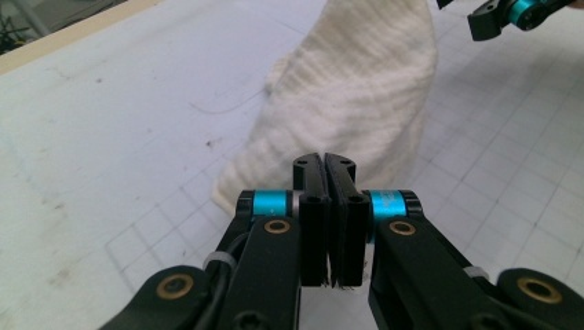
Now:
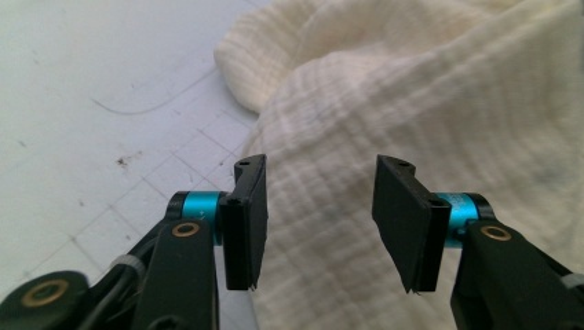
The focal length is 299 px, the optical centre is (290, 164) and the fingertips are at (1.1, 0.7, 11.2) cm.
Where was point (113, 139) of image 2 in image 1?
[203, 129]
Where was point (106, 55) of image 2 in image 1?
[198, 72]
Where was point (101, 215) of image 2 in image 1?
[197, 176]
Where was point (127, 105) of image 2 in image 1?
[212, 107]
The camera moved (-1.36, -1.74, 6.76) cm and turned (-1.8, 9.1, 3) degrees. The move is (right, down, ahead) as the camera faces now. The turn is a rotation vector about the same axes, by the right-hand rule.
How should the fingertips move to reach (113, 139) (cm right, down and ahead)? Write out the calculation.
In image 1: (203, 129)
Lens distortion: small
With the camera's turn undone = (203, 129) rotated by (1.8, -9.1, -3) degrees = (146, 123)
Parallax in x = 146 - 113 = 33 px
Pixels from centre = 146 - 290 = -144 px
Depth = (focal length · move right - pixels from centre · move ahead) / parallax = (299 · (-1.36) - (-144) · 6.76) / 33 = (-406.64 - (-973.44)) / 33 = 566.8 / 33 = 17.2 cm
Right of the camera = (x - centre x) · depth / focal length = (113 - 290) · 17.2 / 299 = -10.2 cm
Down from the camera = (y - centre y) · depth / focal length = (139 - 164) · 17.2 / 299 = -1.4 cm
From the fingertips = (right, down, depth) - fingertips = (-10.2, -1.4, 17.2) - (1.1, 0.7, 11.2) = (-11.3, -2.1, 6.0) cm
If I closed now, would that point be between the fingertips? no
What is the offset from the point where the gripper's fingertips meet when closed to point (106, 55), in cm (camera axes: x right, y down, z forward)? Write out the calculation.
In image 1: (198, 72)
Lens distortion: small
With the camera's turn undone = (198, 72) rotated by (1.8, -9.1, -3) degrees = (136, 62)
Parallax in x = 136 - 106 = 30 px
Pixels from centre = 136 - 290 = -154 px
Depth = (focal length · move right - pixels from centre · move ahead) / parallax = (299 · (-1.36) - (-154) · 6.76) / 30 = (-406.64 - (-1041.04)) / 30 = 634.4 / 30 = 21.1 cm
Right of the camera ≈ -13.1 cm
Down from the camera ≈ -7.8 cm
From the fingertips = (right, down, depth) - fingertips = (-13.1, -7.8, 21.1) - (1.1, 0.7, 11.2) = (-14.2, -8.5, 9.9) cm
If I closed now, would that point be between the fingertips? no
